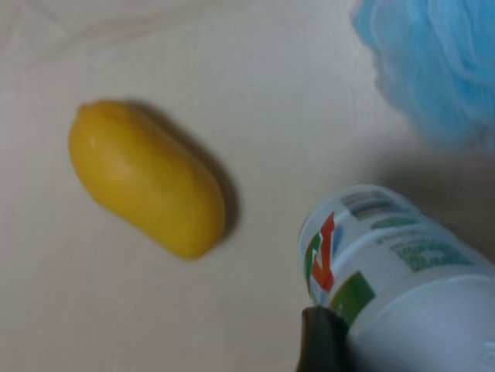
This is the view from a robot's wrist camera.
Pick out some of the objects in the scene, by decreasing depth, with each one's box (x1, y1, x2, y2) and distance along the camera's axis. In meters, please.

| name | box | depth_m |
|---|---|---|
| yellow mango | [69, 101, 225, 259] | 0.276 |
| blue mesh bath sponge | [353, 0, 495, 149] | 0.244 |

